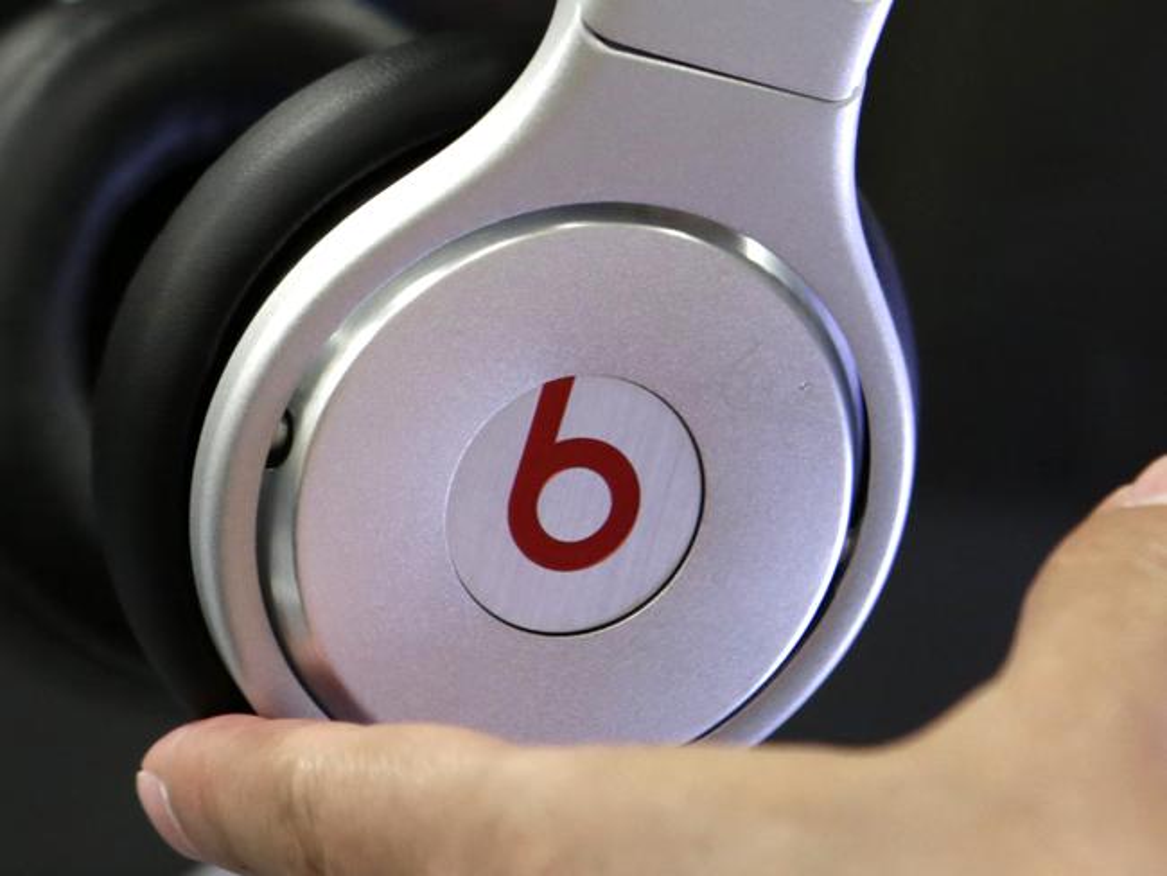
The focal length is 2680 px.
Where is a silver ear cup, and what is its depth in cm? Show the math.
Position in the image: (469, 446)
Endpoints: (275, 623), (846, 354)
Size in pixels = √((846 − 275)² + (623 − 354)²) = 631 px
Actual size ≈ 6.8 cm
Distance = focal length × actual size ÷ size in pixels = 2680 × 6.8 ÷ 631 = 28.9 cm
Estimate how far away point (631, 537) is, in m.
0.299
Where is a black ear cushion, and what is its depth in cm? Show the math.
Position in the image: (225, 300)
Endpoints: (112, 569), (397, 47)
Size in pixels = √((397 − 112)² + (569 − 47)²) = 595 px
Actual size ≈ 6.4 cm
Distance = focal length × actual size ÷ size in pixels = 2680 × 6.4 ÷ 595 = 28.8 cm
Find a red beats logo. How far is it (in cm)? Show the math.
Position in the image: (555, 464)
Endpoints: (553, 381), (580, 569)
Size in pixels = √((580 − 553)² + (569 − 381)²) = 190 px
Actual size ≈ 2.1 cm
Distance = focal length × actual size ÷ size in pixels = 2680 × 2.1 ÷ 190 = 29.6 cm
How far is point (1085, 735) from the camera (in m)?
0.207
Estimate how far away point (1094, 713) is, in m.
0.210
